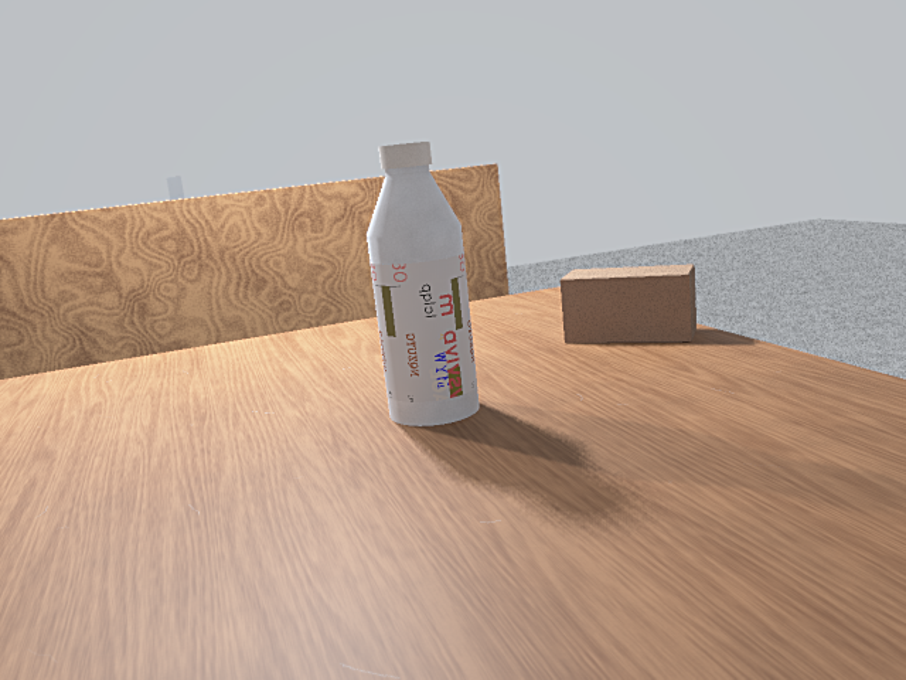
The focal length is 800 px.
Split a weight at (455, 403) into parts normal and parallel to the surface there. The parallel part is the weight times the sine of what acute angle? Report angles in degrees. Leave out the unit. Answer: 90
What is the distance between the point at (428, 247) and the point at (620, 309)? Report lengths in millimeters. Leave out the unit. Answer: 214
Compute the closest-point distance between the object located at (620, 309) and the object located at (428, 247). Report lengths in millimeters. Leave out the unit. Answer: 141
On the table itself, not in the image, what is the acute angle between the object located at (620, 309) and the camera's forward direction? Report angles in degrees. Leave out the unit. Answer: 67
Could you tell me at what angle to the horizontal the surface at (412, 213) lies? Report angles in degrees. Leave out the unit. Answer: 65
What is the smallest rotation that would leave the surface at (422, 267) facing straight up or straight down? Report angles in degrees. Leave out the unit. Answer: 89
